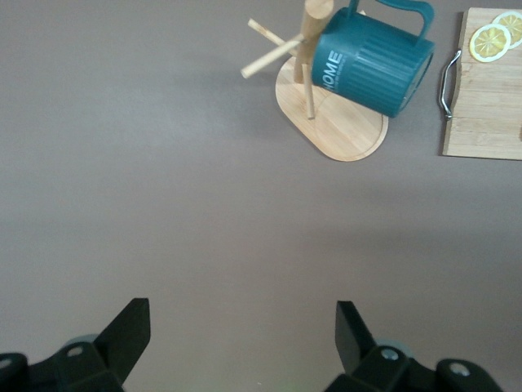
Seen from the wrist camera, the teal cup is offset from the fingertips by 11 centimeters to the right.
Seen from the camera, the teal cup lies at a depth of 30 centimeters.
